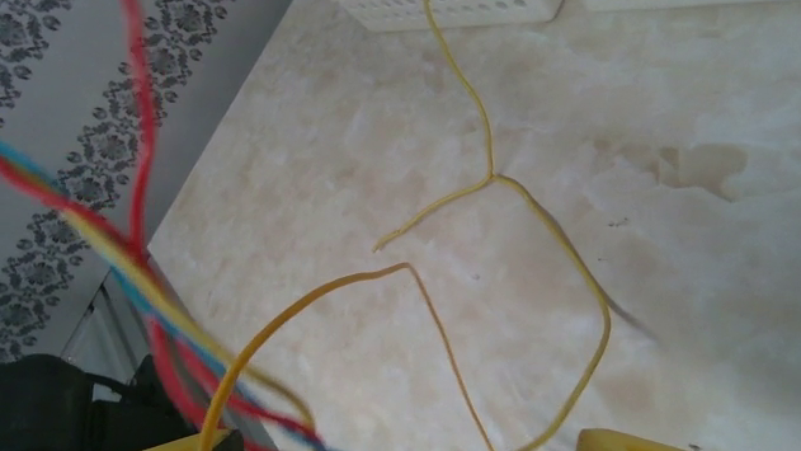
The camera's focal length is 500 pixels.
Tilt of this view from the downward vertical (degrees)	46
